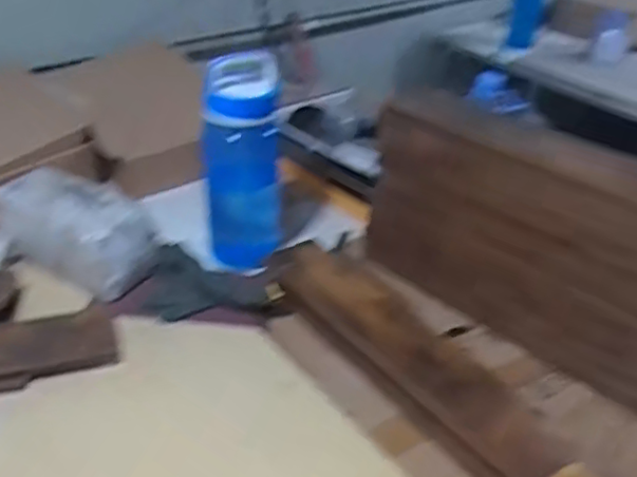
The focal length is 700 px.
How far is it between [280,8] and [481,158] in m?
0.91

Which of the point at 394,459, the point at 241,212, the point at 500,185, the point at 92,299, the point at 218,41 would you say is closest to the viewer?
the point at 394,459

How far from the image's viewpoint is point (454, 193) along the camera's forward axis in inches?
33.67

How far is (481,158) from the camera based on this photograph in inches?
30.69

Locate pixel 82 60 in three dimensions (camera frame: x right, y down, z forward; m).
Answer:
(-0.426, -0.322, 1.246)

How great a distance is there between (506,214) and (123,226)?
1.510ft

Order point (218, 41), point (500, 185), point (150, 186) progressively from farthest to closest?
point (218, 41), point (150, 186), point (500, 185)

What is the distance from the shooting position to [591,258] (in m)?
0.77

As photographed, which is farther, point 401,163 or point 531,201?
point 401,163

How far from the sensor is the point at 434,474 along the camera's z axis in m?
0.69

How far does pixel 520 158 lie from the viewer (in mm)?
759

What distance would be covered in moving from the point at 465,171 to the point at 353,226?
0.30 m

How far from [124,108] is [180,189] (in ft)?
1.01

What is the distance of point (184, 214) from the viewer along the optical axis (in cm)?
118.1

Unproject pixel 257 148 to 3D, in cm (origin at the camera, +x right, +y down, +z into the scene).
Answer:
(-8.1, -12.0, 92.4)

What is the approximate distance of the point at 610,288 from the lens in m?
0.77

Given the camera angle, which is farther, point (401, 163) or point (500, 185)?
point (401, 163)

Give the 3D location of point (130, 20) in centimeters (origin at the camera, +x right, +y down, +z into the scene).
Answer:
(-35.6, -41.4, 131.0)

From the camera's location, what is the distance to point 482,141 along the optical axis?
0.77 metres

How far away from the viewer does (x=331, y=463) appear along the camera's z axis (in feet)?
2.20

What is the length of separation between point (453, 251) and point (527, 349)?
5.67 inches

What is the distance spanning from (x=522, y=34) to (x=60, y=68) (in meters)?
1.14
